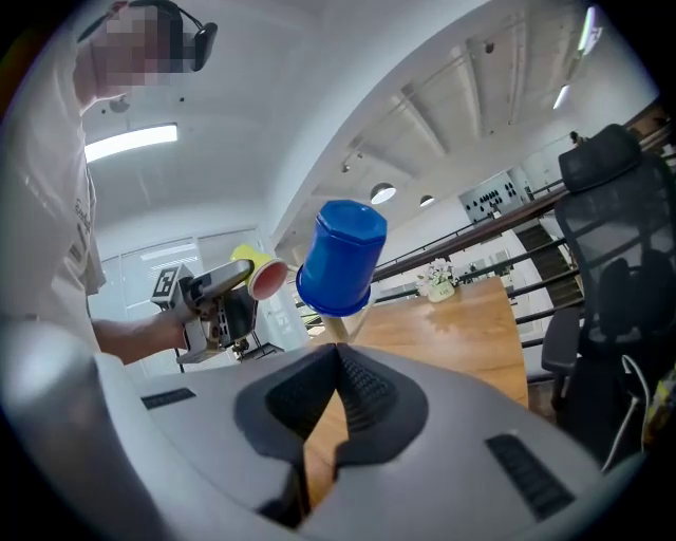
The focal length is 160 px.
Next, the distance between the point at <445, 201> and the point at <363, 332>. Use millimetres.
7021 millimetres

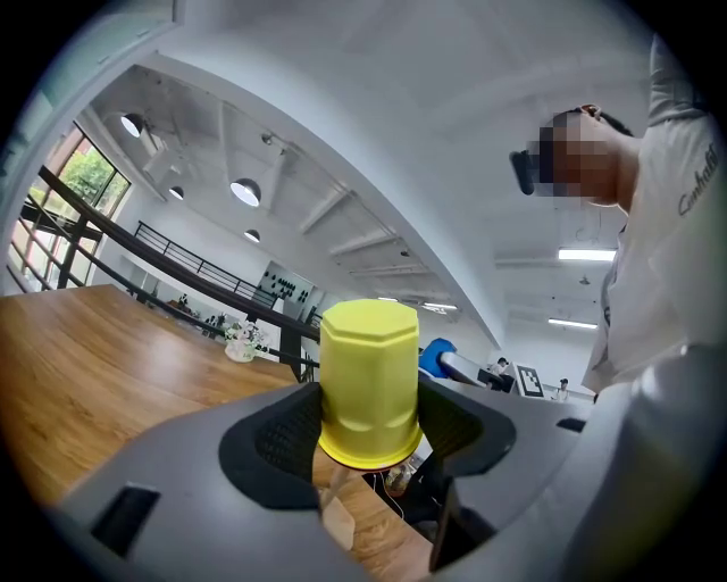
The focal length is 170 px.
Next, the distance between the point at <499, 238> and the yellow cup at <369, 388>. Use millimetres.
3751 millimetres

